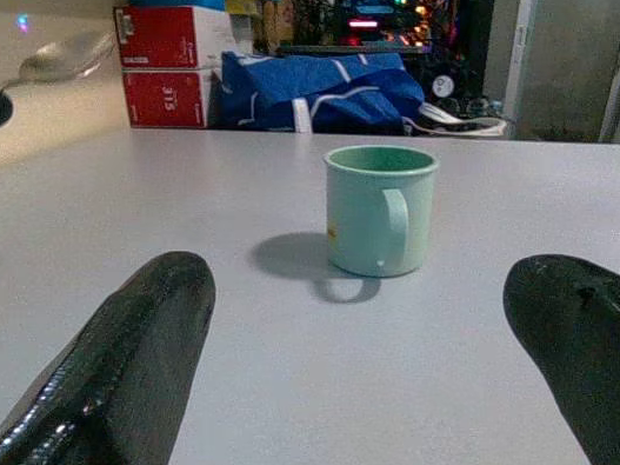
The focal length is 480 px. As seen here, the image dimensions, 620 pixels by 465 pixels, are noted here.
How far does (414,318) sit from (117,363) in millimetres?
250

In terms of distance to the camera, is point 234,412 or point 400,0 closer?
point 234,412

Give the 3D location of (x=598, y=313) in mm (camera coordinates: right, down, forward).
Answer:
(46, 13, 73)

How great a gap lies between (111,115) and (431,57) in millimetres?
706

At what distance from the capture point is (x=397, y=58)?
89.1 cm

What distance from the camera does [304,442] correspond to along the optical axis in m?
0.209

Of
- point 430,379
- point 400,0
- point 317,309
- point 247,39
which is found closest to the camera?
point 430,379

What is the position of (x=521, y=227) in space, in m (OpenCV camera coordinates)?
(0.194, -0.004, 0.424)

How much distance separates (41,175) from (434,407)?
572 millimetres

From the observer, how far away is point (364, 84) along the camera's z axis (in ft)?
2.783

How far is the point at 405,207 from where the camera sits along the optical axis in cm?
31.5

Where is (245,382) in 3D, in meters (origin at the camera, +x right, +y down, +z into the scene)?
(-0.033, 0.077, 0.245)

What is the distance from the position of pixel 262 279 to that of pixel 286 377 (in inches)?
4.18

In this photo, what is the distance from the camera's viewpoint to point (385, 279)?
33.9cm

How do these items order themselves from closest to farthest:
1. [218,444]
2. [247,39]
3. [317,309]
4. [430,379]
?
[218,444]
[430,379]
[317,309]
[247,39]

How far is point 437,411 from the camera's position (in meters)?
0.222

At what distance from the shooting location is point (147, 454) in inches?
2.73

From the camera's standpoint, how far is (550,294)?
0.086 metres

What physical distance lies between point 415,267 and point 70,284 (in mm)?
249

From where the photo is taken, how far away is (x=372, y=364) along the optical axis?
0.839 ft

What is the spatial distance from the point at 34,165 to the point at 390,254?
54.8 centimetres

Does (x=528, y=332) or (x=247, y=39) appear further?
(x=247, y=39)

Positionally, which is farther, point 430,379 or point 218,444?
point 430,379
